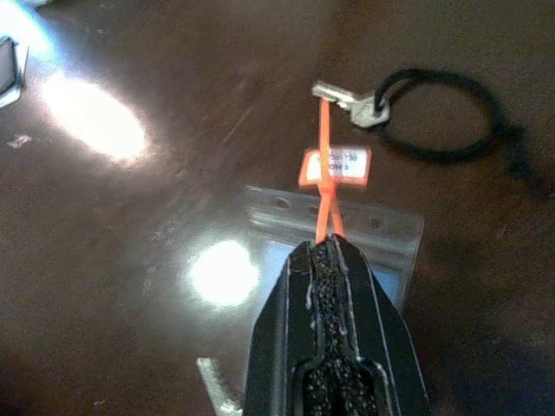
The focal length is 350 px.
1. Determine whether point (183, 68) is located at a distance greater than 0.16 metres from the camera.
yes
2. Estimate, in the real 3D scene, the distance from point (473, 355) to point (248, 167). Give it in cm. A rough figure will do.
around 15 centimetres
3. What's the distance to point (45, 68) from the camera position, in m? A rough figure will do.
around 0.36 metres
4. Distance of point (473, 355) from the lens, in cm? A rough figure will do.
around 15 centimetres
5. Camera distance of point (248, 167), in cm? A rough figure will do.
around 22 centimetres
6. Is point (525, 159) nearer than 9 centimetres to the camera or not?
no
